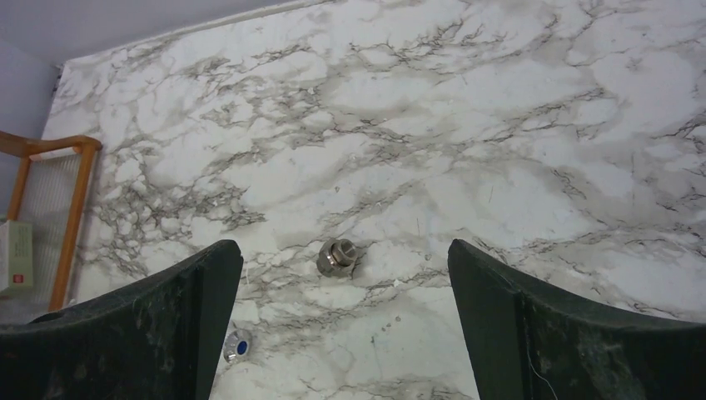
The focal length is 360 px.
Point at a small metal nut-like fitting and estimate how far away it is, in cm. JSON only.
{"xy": [336, 258], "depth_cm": 38.3}
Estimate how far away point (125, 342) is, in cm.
7.6
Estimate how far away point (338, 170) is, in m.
0.448
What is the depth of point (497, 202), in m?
0.373
